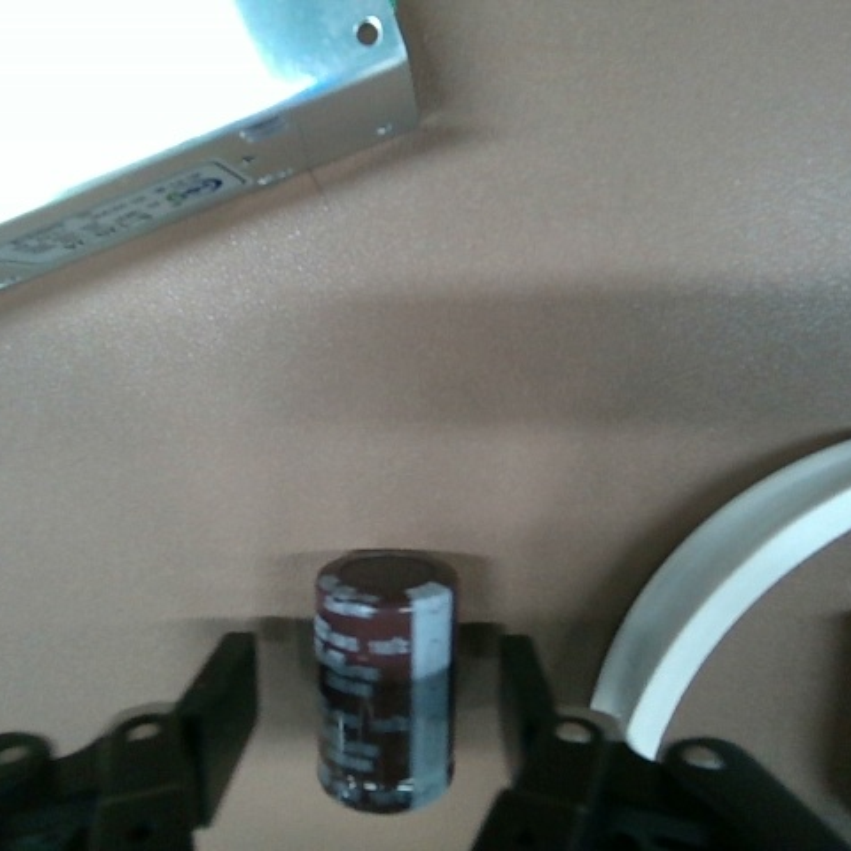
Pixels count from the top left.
The Euclidean distance from the gripper fingertips to the capacitor is 1.5 in.
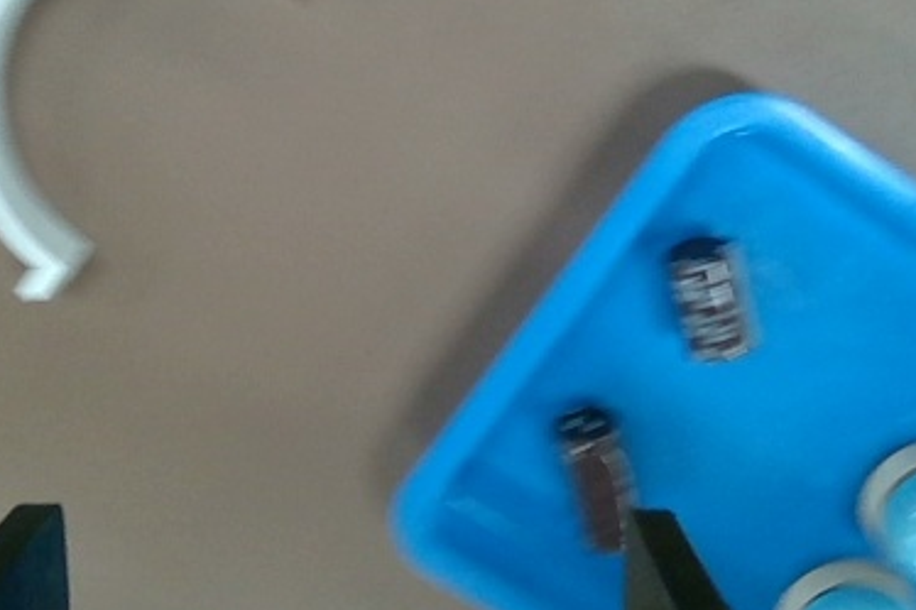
The Euclidean distance from the gripper fingertips to the tray at (887, 341) is 13.2 in.
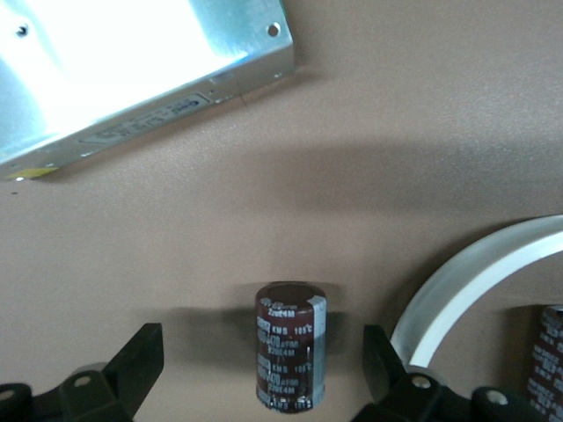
The Euclidean distance from the gripper fingertips to the dark brown capacitor is 1.5 in.
